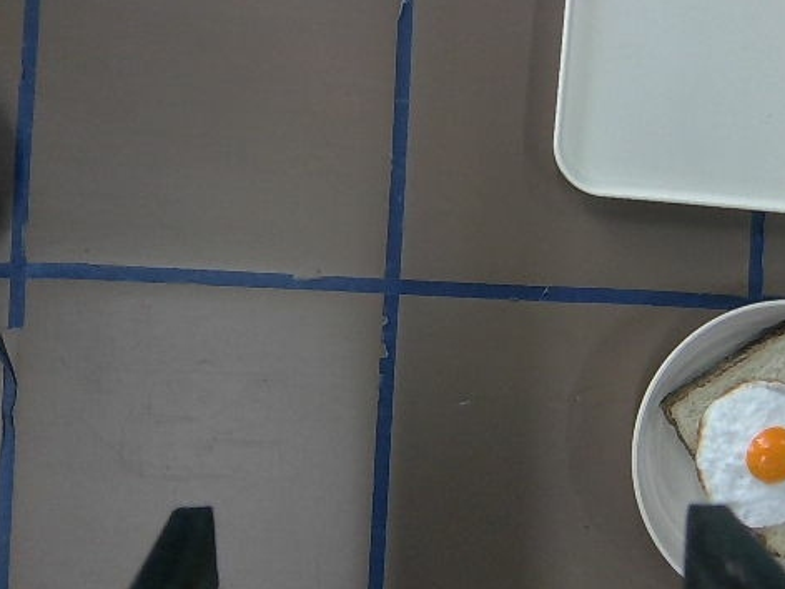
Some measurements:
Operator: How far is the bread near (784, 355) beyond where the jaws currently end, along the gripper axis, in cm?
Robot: ~32.7 cm
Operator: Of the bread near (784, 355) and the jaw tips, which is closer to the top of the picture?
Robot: The bread near (784, 355)
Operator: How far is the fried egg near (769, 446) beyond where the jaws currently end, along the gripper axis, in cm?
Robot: ~30.7 cm
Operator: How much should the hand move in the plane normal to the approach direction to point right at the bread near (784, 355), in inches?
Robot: Right: 9.4 in, down: 1.8 in
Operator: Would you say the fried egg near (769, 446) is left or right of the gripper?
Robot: Right
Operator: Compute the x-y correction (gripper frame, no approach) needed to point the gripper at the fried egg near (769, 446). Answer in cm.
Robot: Right: 22.3 cm, down: 9.9 cm
